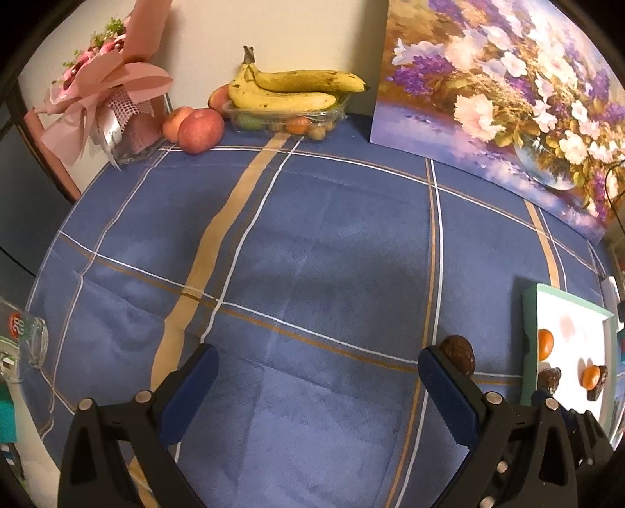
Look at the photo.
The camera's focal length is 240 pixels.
Question: What's the 3D distance the dark fruit at pixel [457, 354] to the spot at [197, 126]?
A: 188.0 centimetres
B: 114.3 centimetres
C: 42.2 centimetres
D: 69.5 centimetres
Answer: C

Question: From the camera, how far is the dark fruit at pixel [457, 354]?
A: 16.5 centimetres
B: 6.1 centimetres
C: 10.0 centimetres
D: 3.7 centimetres
Answer: A

Question: What distance is the spot at [197, 126] from the camera at?
A: 27.4 centimetres
B: 44.3 centimetres
Answer: A

Question: Need depth of the spot at [440, 99] from the camera.
A: 16.0 centimetres
B: 23.0 centimetres
Answer: B

Question: Check the photo: how much farther is the spot at [490, 124] than the spot at [172, 403]?
A: 30.3 centimetres
B: 16.3 centimetres
Answer: B

